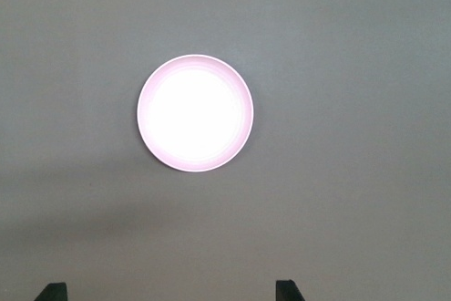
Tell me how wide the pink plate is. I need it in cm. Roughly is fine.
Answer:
20
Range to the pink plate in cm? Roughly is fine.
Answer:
61
